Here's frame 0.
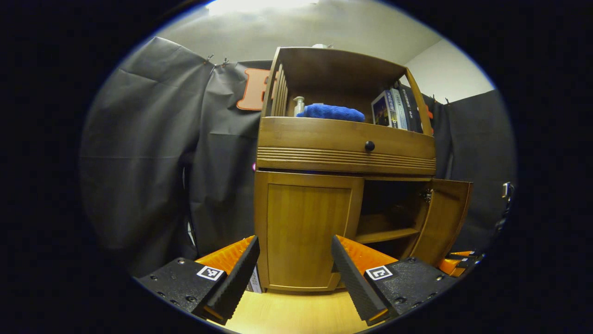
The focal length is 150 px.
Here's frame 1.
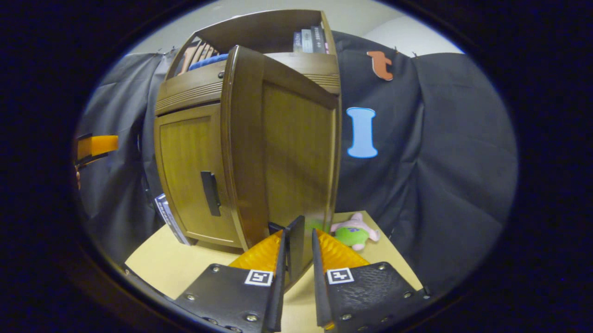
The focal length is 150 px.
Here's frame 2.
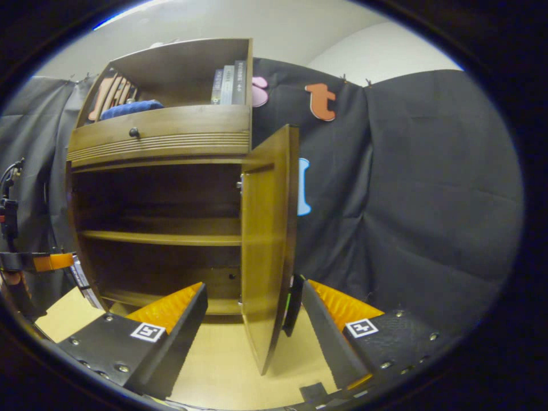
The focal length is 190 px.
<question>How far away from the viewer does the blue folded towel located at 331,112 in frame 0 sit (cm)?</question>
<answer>About 36.5cm</answer>
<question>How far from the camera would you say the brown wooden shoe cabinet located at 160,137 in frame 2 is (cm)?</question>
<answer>About 34.3cm</answer>
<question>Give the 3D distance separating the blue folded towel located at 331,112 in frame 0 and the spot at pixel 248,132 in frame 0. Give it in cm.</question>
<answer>About 46.7cm</answer>
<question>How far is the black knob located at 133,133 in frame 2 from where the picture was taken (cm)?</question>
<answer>About 31.0cm</answer>
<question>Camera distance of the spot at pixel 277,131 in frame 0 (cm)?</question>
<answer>About 35.1cm</answer>
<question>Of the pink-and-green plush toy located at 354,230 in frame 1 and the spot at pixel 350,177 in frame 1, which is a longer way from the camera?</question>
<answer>The spot at pixel 350,177 in frame 1</answer>
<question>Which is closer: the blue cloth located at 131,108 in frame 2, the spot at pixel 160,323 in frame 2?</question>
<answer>The spot at pixel 160,323 in frame 2</answer>
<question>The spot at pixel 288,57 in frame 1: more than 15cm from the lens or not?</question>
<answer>Yes</answer>
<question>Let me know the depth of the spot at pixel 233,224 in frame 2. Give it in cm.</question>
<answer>About 59.6cm</answer>
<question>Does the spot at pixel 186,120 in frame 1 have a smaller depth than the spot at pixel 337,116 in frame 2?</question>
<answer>Yes</answer>
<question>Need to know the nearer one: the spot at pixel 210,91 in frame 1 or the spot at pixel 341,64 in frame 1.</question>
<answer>The spot at pixel 210,91 in frame 1</answer>
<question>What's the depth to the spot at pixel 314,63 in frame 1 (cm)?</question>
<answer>About 27.8cm</answer>
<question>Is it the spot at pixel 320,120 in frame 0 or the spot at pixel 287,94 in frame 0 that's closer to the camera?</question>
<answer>The spot at pixel 320,120 in frame 0</answer>
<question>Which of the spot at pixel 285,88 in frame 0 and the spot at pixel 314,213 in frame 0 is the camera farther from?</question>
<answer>The spot at pixel 285,88 in frame 0</answer>
